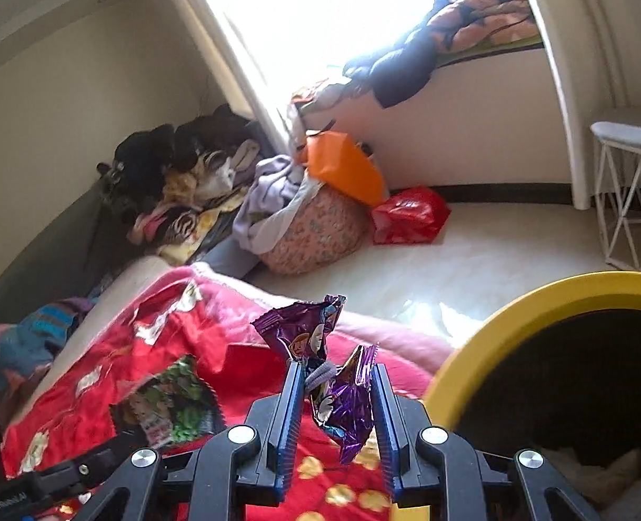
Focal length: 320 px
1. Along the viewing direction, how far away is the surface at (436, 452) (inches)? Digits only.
2.5
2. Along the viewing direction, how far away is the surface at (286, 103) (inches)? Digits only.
65.5
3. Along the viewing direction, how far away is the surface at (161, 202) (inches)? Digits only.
60.6
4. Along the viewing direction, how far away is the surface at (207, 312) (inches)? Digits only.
17.7
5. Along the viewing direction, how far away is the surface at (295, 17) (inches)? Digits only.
67.3
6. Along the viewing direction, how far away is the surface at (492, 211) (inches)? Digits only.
47.9
